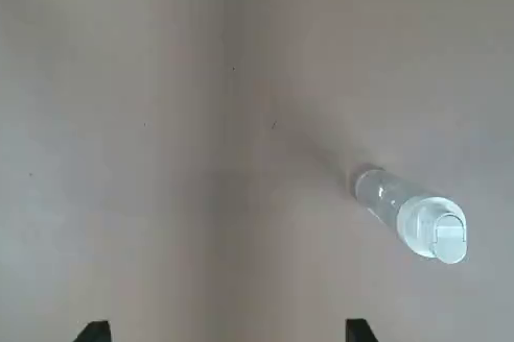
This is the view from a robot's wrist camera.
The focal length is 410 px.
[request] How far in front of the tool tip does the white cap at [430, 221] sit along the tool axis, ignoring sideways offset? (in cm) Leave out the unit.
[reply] 21.2
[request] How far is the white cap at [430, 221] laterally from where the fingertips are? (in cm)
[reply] right by 16.8
